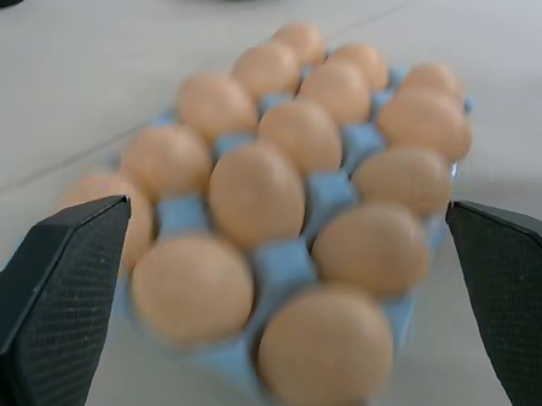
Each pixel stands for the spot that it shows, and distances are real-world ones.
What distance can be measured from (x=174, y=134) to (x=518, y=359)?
0.504ft

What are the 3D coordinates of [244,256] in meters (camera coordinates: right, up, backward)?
(-0.010, -0.020, -0.178)

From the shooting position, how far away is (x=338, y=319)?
0.473ft

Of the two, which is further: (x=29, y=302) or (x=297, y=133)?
(x=297, y=133)

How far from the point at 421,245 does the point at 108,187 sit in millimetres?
116

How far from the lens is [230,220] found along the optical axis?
0.596ft

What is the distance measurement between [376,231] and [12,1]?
38.1 centimetres

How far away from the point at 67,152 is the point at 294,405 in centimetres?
18.6

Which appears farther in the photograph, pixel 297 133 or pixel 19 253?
pixel 297 133

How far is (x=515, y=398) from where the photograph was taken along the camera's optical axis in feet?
0.26

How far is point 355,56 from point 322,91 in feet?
0.17

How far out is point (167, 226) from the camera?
17.9 cm

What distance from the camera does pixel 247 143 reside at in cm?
21.9

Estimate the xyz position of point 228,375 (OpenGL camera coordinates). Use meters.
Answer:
(-0.013, -0.052, -0.146)

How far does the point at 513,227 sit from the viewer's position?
0.08 metres

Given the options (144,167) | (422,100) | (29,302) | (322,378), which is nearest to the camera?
(29,302)

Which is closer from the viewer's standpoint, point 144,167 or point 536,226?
point 536,226

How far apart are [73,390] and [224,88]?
182 millimetres

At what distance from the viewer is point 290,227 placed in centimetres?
18.2

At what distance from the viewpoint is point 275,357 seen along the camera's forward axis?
14.5cm

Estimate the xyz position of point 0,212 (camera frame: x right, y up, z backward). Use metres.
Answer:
(-0.127, -0.004, -0.220)

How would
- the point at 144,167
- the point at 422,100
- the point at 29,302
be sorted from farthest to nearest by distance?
1. the point at 422,100
2. the point at 144,167
3. the point at 29,302

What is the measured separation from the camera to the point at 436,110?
0.24m
